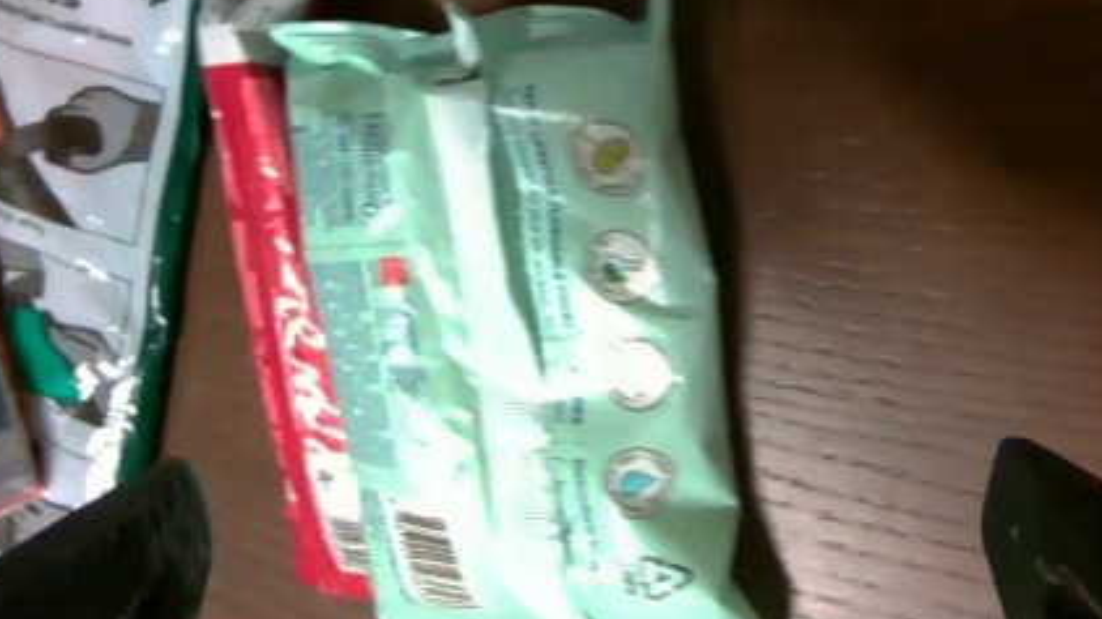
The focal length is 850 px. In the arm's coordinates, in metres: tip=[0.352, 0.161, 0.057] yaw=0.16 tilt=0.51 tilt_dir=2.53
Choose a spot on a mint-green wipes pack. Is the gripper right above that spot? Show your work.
Mint-green wipes pack: at (565, 351)
Going straight down, the gripper lands at: (695, 402)
Error right in the picture ≈ -0.022 m
Error up in the picture ≈ 0.009 m
Picture right, in the arm's axes = (cos(yaw), sin(yaw)) = (cos(0.16), sin(0.16)) = (0.987, 0.159)
Picture up, in the arm's axes = (-sin(yaw), cos(yaw)) = (-0.159, 0.987)
Move = error right · picture right + error up · picture up = -0.022 · (0.987, 0.159) + 0.009 · (-0.159, 0.987) = (-0.023, 0.005) m
Target = tip + move = (0.352, 0.161) + (-0.023, 0.005) = (0.329, 0.166) m
Length of the move = √((-0.023)² + 0.005²) = 0.024 m
Lined up (within 0.02 m)? 0.024 ≥ 0.02, so no
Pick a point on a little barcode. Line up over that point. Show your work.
Little barcode: at (426, 552)
Going straight down, the gripper lands at: (695, 402)
Error right in the picture ≈ -0.051 m
Error up in the picture ≈ -0.034 m
Picture right, in the arm's axes = (cos(yaw), sin(yaw)) = (cos(0.16), sin(0.16)) = (0.987, 0.159)
Picture up, in the arm's axes = (-sin(yaw), cos(yaw)) = (-0.159, 0.987)
Move = error right · picture right + error up · picture up = -0.051 · (0.987, 0.159) + (-0.034) · (-0.159, 0.987) = (-0.045, -0.042) m
Target = tip + move = (0.352, 0.161) + (-0.045, -0.042) = (0.307, 0.119) m
Length of the move = √((-0.045)² + (-0.042)²) = 0.062 m
Lined up already (within 0.02 m)? 0.062 ≥ 0.02, so no
